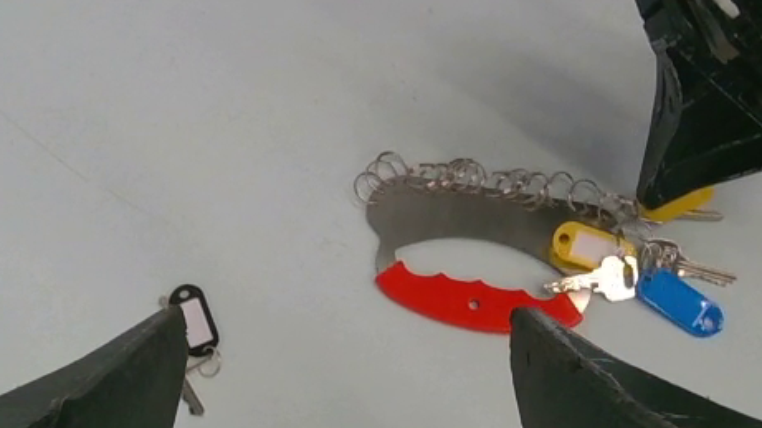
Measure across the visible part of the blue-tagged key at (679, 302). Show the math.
Real size ≈ 4.9 cm
Edges: (642, 276), (720, 331)
Size in pixels = √((720 - 642)² + (331 - 276)²) = 95 px
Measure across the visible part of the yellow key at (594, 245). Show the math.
Real size ≈ 2.4 cm
Edges: (586, 269), (599, 231)
Size in pixels = √((599 - 586)² + (269 - 231)²) = 40 px
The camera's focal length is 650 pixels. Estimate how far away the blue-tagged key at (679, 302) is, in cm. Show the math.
Distance = focal length · real size / size in pixels = 650 · 4.9 / 95 = 33.5 cm
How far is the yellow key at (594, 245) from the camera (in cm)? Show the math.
Distance = focal length · real size / size in pixels = 650 · 2.4 / 40 = 39.0 cm
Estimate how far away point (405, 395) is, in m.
0.36
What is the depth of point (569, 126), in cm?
41.2
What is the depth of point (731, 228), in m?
0.37
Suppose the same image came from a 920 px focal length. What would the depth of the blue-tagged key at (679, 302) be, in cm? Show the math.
Distance = focal length · real size / size in pixels = 920 · 4.9 / 95 = 47.5 cm
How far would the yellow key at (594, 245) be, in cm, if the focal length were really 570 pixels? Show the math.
Distance = focal length · real size / size in pixels = 570 · 2.4 / 40 = 34.2 cm
